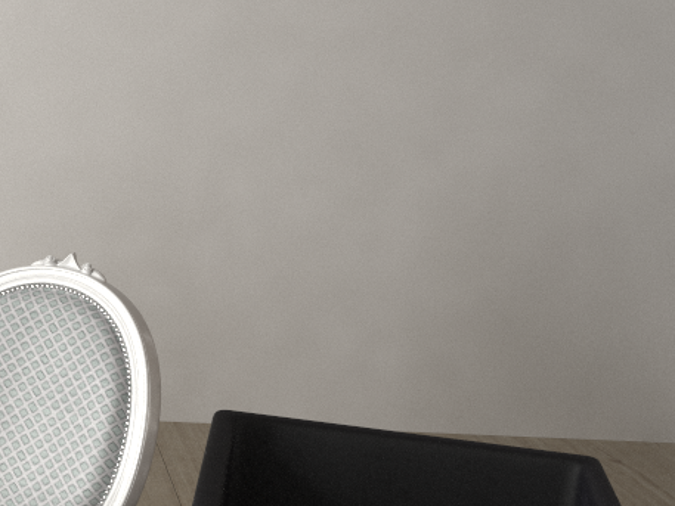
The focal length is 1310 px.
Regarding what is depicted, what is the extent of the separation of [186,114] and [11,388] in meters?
1.93

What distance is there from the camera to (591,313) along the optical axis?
13.0 feet

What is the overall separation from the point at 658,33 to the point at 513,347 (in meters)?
1.01

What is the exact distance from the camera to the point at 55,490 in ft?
5.34

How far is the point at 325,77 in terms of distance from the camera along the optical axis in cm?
360

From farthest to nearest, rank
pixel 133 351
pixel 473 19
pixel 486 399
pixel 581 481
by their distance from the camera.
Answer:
1. pixel 486 399
2. pixel 473 19
3. pixel 581 481
4. pixel 133 351

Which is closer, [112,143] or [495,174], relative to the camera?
[112,143]

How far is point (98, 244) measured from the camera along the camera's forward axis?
3.52m

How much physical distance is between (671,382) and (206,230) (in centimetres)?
152

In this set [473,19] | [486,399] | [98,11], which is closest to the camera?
[98,11]

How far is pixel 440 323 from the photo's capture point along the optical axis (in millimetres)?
3842

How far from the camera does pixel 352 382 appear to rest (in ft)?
12.5

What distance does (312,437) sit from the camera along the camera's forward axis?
6.30 ft

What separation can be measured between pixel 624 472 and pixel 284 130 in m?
1.35

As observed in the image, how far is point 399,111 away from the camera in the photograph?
3673 mm

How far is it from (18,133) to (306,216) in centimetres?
83

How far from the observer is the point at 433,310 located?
3.83 m

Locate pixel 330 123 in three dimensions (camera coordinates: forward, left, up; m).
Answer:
(3.63, 0.02, 0.36)

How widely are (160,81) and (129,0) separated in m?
0.23

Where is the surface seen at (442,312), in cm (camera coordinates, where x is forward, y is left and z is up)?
(384, -30, -17)

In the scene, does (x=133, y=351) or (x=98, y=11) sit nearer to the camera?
(x=133, y=351)

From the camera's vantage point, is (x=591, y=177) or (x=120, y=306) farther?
(x=591, y=177)

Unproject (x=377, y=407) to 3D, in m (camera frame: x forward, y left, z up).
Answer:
(3.84, -0.11, -0.45)
